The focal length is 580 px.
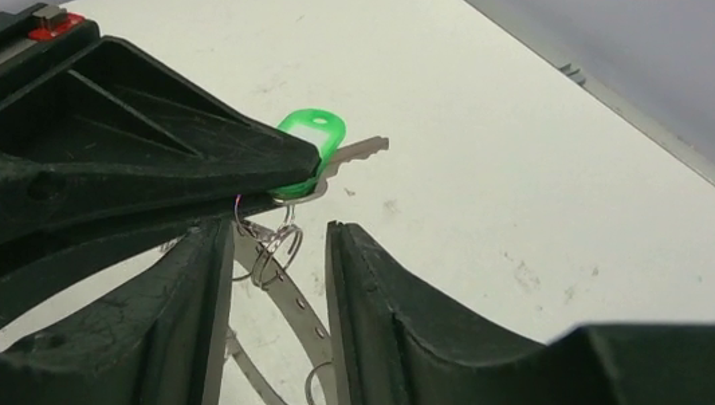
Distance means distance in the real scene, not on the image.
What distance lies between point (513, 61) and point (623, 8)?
4.51 inches

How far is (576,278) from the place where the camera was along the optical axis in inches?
18.97

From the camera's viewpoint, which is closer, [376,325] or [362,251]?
[376,325]

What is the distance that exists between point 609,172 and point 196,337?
52.0 centimetres

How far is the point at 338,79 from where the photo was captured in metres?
0.617

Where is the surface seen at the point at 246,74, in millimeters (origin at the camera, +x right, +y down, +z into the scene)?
(-121, -139, 614)

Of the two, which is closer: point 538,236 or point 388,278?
point 388,278

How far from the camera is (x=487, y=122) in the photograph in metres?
0.586

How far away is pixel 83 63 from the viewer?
166mm

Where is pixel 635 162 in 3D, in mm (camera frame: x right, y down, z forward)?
(252, -37, 563)

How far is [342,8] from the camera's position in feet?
2.291

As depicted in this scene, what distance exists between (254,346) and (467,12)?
478 mm

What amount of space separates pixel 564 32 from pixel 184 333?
2.204 feet

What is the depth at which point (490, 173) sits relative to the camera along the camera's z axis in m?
0.546

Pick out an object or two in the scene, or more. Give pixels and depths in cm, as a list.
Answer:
- tabletop (476, 109): 59.9 cm
- green key (311, 133): 19.3 cm

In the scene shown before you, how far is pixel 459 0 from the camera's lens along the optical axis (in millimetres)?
717

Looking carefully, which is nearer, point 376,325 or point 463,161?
point 376,325

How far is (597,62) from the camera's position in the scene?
2.140 feet
